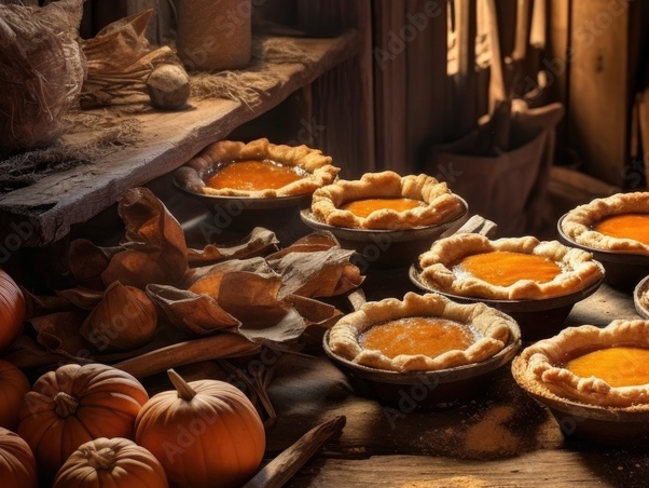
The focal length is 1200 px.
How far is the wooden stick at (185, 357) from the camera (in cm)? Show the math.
Opposite edges: (120, 368), (252, 341)
Physical size: about 35.6 cm
Size in pixels = sqrt((252 - 120)^2 + (368 - 341)^2) = 135 px
Distance from the camera = focal length * physical size / size in pixels = 1200 * 35.6 / 135 = 316.4 cm
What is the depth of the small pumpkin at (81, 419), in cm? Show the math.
Opposite edges: (21, 436), (139, 381)
Physical size: about 30.2 cm
Size in pixels = sqrt((139 - 21)^2 + (436 - 381)^2) = 130 px
Distance from the camera = focal length * physical size / size in pixels = 1200 * 30.2 / 130 = 278.8 cm
